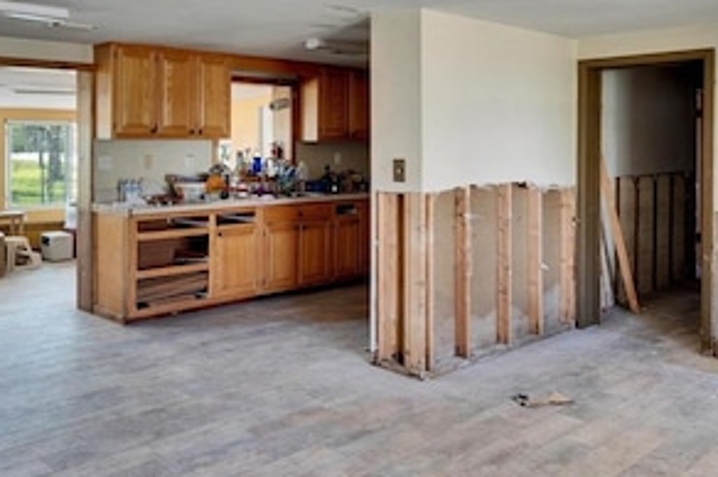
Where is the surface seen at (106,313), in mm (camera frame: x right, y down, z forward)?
(-2102, 599, 5933)

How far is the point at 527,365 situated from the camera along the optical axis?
16.3 ft

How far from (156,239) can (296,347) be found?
168 cm

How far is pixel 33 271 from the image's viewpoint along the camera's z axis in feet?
26.3

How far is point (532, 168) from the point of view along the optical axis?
5.54 meters

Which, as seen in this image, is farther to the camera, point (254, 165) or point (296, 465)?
point (254, 165)

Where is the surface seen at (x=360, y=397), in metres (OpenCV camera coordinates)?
(-0.01, 0.87, 4.26)

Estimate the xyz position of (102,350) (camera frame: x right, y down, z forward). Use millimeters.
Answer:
(-1808, 759, 5038)

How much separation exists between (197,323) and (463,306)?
7.16 ft

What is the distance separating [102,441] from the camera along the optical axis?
11.7 ft

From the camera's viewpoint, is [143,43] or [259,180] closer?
[143,43]

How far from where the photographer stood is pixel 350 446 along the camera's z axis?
11.9 ft

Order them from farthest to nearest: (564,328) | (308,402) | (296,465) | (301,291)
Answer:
(301,291) → (564,328) → (308,402) → (296,465)

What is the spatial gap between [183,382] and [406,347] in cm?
140

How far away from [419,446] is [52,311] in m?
3.87

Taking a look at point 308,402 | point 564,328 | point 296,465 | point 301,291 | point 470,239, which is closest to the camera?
point 296,465

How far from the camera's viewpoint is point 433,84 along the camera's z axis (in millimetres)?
4552

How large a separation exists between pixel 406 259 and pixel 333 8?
65.4 inches

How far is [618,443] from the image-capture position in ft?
12.4

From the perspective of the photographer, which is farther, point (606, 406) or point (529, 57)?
point (529, 57)

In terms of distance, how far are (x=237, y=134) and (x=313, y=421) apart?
830cm

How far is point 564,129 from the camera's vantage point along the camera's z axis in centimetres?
582

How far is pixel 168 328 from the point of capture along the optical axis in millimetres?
5673
